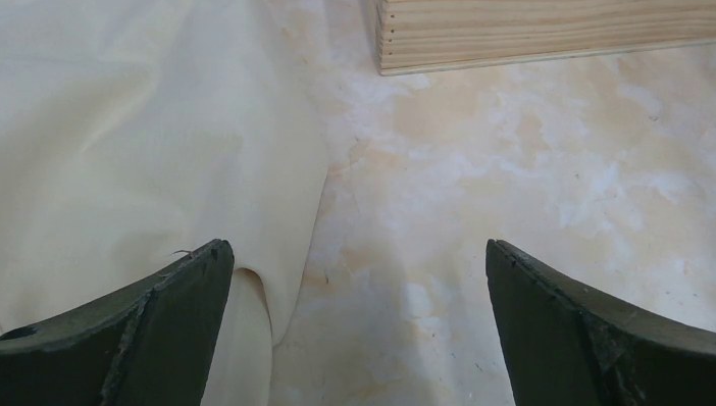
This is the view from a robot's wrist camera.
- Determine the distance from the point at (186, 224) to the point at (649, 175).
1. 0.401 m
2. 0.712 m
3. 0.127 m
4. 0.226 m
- 4. 0.226 m
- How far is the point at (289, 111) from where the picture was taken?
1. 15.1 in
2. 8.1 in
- 2. 8.1 in
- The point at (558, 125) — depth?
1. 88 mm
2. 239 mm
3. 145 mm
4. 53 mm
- 2. 239 mm
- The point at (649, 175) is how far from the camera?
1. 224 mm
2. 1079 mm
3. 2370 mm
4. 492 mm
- 1. 224 mm
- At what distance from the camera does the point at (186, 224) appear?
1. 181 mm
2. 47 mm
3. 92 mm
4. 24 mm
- 1. 181 mm
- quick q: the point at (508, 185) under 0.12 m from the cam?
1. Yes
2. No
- 2. No
